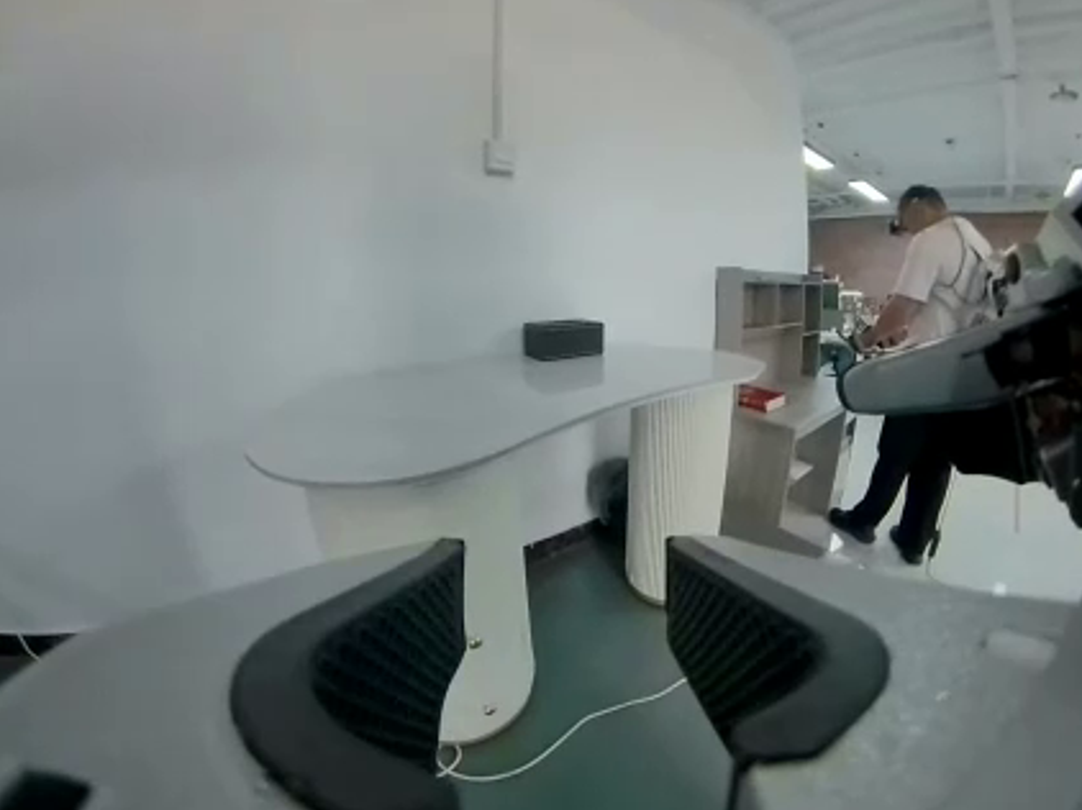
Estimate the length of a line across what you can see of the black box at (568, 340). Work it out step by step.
True size ≈ 22.7 cm
Opposite edges: (524, 340), (601, 340)
Apparent size = 601 - 524 = 77 px
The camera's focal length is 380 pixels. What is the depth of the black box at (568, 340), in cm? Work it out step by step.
Distance from the camera = focal length · true size / apparent size = 380 · 22.7 / 77 = 112.0 cm
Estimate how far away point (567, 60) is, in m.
1.122
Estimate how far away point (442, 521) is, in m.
0.537
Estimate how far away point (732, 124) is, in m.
1.606
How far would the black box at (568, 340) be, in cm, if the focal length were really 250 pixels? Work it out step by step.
Distance from the camera = focal length · true size / apparent size = 250 · 22.7 / 77 = 73.7 cm
